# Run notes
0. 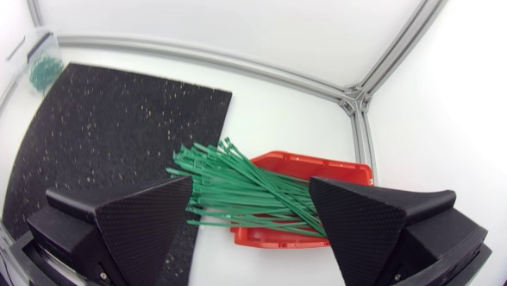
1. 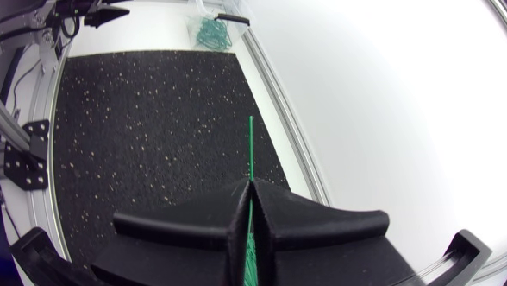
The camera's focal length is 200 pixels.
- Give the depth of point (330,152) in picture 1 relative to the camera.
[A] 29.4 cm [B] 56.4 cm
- B
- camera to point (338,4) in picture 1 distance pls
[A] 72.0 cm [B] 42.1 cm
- B
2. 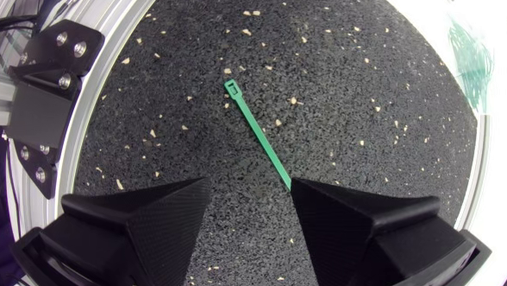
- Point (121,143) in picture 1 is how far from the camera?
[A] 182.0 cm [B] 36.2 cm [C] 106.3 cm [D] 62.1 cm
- B
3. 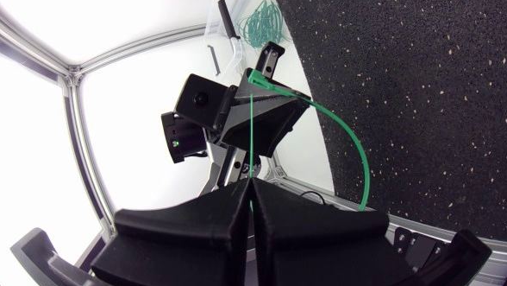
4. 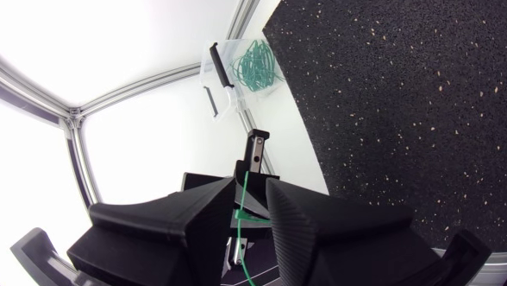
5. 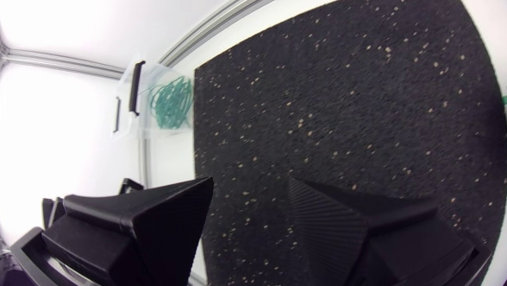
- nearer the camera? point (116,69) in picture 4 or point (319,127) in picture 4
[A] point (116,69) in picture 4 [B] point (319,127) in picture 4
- B
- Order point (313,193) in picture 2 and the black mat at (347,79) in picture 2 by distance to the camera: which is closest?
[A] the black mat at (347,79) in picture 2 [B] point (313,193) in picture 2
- B
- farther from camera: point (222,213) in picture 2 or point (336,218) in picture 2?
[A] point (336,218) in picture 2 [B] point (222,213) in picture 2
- B
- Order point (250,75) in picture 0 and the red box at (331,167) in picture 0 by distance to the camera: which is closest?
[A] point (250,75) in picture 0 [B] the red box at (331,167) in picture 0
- B
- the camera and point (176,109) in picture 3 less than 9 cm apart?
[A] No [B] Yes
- A
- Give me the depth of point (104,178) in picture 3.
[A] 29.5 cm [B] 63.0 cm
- B
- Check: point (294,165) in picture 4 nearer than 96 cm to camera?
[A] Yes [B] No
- A
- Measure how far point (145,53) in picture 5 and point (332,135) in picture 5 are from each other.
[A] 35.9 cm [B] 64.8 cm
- B
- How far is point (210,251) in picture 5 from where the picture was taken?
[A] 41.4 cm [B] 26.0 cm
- A
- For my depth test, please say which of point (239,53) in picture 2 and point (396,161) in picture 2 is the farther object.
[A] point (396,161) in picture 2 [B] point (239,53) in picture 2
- A
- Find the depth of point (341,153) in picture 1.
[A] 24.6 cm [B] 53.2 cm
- B
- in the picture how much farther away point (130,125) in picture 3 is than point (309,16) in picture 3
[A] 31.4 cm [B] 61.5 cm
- A
